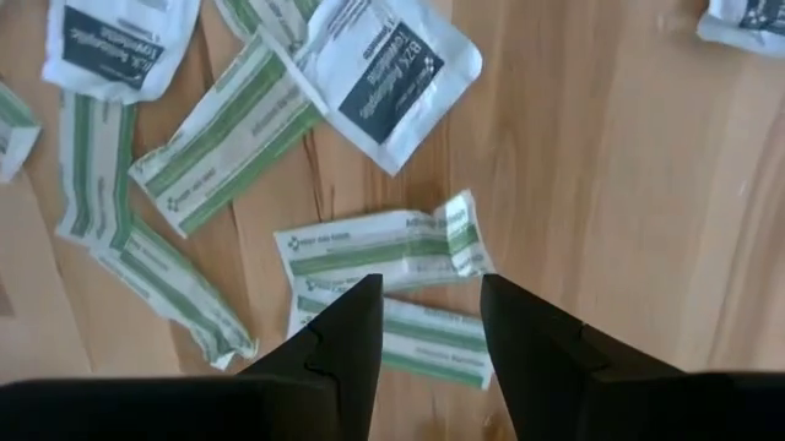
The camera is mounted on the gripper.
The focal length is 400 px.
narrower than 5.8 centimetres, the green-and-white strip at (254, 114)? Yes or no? Yes.
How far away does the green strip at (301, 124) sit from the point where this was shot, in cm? 14.5
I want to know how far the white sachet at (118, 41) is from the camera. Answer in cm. 14.4
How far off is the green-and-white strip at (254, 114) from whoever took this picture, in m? 0.146
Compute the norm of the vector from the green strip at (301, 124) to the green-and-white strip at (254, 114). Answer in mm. 18
